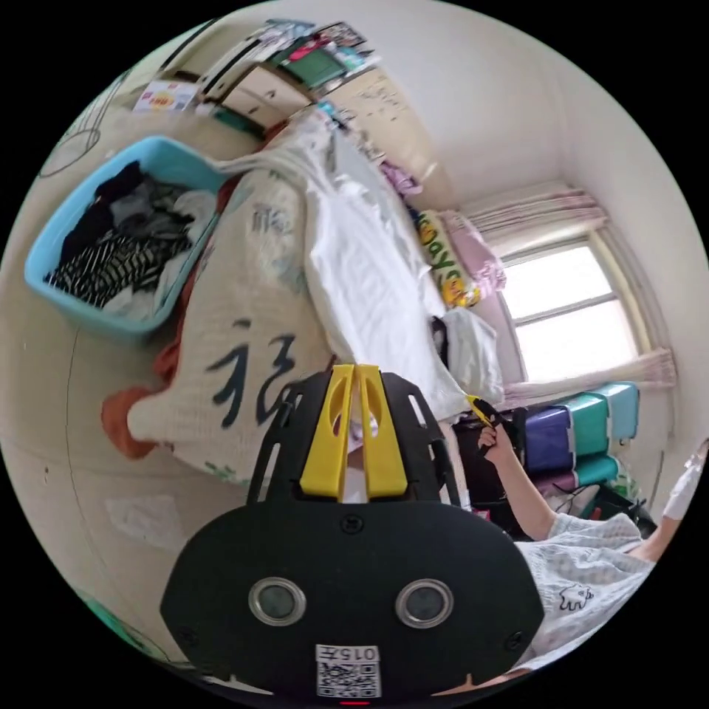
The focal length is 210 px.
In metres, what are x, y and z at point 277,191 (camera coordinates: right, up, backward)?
(-0.151, 0.321, -0.299)

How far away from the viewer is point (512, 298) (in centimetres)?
203.8

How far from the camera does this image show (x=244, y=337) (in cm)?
20.1

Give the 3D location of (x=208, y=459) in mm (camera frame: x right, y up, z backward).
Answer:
(-155, -102, -170)

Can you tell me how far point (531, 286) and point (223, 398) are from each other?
118.45 inches

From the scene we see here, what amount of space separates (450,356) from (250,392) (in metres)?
0.826

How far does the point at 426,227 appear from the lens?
174.8 centimetres

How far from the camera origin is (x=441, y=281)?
1.658m

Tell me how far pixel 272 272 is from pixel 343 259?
17.4 cm

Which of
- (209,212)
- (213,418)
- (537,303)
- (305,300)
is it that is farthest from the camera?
(537,303)

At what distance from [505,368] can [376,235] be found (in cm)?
194.1

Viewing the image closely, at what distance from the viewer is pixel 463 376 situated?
79.1 centimetres

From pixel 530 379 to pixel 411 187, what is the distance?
2.433 meters

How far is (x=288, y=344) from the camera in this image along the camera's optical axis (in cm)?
22.9

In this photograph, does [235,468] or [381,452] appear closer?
[381,452]

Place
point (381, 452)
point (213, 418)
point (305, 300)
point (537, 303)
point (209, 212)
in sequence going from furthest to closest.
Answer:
1. point (537, 303)
2. point (209, 212)
3. point (305, 300)
4. point (213, 418)
5. point (381, 452)

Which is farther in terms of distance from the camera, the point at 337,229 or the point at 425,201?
the point at 425,201

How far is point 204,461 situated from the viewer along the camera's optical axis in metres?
0.169

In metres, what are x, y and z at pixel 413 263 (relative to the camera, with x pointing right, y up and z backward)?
(0.241, 0.416, -0.811)

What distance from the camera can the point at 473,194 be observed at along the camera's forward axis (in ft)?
6.525

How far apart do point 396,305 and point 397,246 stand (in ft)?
1.297

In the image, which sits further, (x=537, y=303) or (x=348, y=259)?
(x=537, y=303)

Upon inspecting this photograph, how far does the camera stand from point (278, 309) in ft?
0.762
